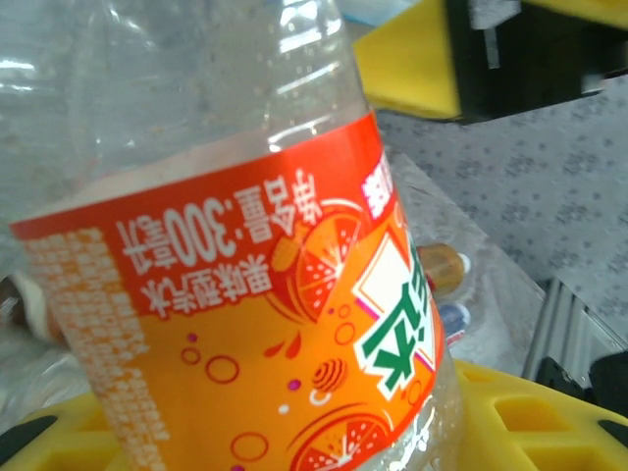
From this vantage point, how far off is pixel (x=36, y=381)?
That's 25.8 cm.

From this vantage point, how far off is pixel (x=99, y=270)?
That's 4.7 cm.

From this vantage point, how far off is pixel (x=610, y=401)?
That's 37.7 cm.

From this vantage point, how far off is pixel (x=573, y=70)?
That's 14.5 cm.

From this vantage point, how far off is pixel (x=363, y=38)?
That's 17.1 cm.

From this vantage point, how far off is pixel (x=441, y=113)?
That's 18.3 cm.

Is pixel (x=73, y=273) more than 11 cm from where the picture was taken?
No.

